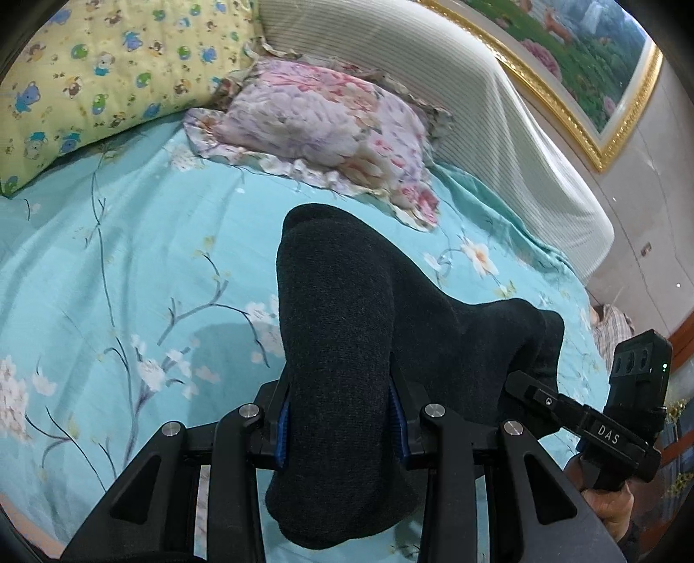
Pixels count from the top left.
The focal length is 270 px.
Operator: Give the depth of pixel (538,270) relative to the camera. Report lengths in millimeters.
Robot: 609 mm
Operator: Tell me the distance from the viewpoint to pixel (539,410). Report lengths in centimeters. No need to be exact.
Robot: 14 cm
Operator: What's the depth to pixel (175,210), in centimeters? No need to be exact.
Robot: 25 cm
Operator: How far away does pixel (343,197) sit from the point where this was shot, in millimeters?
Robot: 392 mm
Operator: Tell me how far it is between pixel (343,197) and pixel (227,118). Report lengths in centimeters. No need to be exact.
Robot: 23 cm
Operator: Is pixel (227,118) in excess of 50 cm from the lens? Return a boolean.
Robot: false
